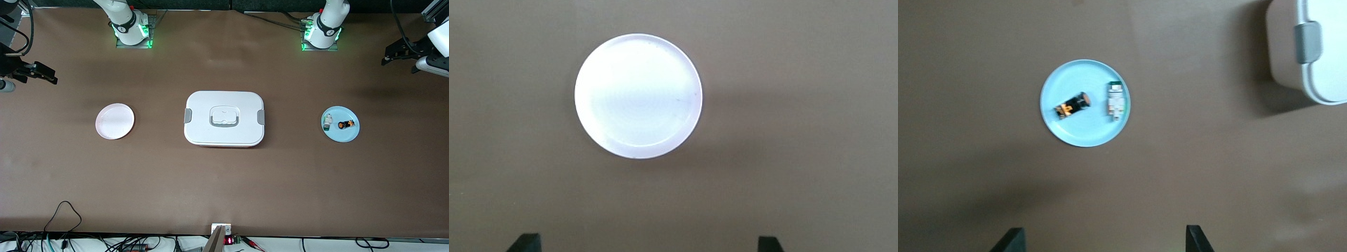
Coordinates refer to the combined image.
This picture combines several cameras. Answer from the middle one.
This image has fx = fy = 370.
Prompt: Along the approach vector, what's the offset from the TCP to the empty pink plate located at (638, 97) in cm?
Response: 39.4 centimeters

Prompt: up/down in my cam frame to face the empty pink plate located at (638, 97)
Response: up

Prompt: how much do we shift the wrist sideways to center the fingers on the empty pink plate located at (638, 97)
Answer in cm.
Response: left 4.4 centimeters

